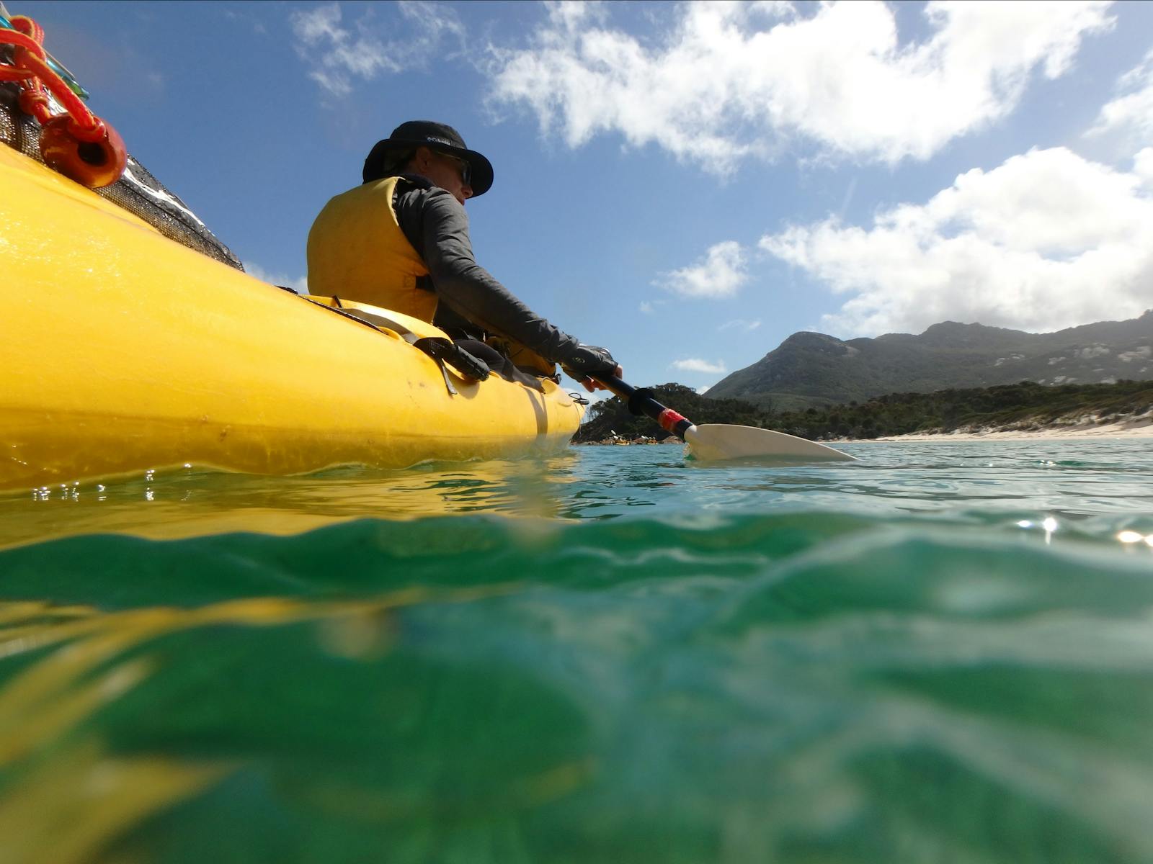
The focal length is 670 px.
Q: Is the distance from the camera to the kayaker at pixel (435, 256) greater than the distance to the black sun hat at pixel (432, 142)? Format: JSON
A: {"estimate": false}
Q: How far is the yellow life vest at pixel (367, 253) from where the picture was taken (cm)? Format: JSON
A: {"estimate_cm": 168.2}
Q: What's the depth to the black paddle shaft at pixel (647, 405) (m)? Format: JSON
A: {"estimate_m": 1.820}
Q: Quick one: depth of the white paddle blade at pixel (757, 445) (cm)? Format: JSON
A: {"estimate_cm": 162.7}
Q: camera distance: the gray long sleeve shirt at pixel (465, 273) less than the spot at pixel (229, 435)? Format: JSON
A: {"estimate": false}
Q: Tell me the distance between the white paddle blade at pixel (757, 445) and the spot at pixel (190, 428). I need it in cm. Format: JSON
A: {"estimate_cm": 120.1}
